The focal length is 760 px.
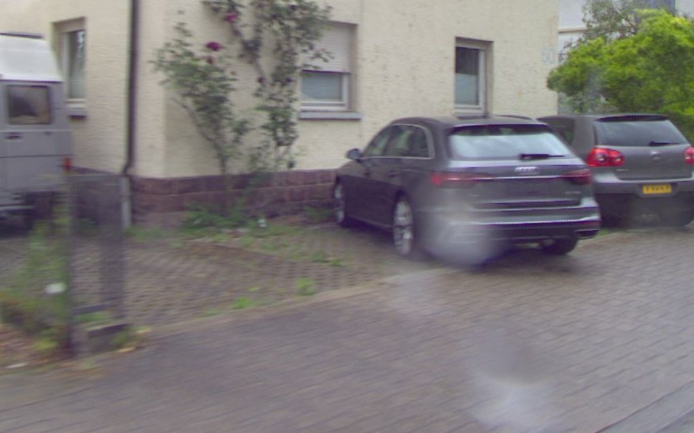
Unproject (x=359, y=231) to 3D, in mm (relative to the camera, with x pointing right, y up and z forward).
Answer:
(152, -179, 10056)

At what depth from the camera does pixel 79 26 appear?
11.1 metres

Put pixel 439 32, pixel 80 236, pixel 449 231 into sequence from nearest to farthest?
pixel 449 231, pixel 80 236, pixel 439 32

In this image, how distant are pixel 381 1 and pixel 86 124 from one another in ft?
16.1

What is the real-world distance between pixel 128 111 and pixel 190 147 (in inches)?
43.2

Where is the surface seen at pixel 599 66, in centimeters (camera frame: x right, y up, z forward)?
(394, 227, 1211)

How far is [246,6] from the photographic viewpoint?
9.86 metres

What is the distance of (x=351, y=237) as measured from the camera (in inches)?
371

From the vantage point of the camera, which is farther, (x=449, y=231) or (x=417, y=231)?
(x=417, y=231)

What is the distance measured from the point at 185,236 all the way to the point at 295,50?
2777 millimetres

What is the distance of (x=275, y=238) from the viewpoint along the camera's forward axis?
9100mm

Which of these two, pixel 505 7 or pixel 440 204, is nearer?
pixel 440 204

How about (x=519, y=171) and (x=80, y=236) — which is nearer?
(x=519, y=171)

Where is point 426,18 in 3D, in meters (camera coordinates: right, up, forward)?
(1.35, 3.21, 12.72)

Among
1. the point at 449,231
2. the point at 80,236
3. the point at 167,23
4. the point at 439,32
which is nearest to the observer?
the point at 449,231

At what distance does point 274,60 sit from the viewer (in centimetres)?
1046

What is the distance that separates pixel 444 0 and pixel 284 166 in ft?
14.8

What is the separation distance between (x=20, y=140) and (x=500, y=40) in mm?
8973

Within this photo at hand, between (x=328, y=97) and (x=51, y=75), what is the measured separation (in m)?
4.18

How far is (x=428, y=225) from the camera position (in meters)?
7.29

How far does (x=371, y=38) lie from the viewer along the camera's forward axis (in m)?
11.8

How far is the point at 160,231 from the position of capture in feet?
30.8

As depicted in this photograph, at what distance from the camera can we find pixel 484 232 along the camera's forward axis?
701cm
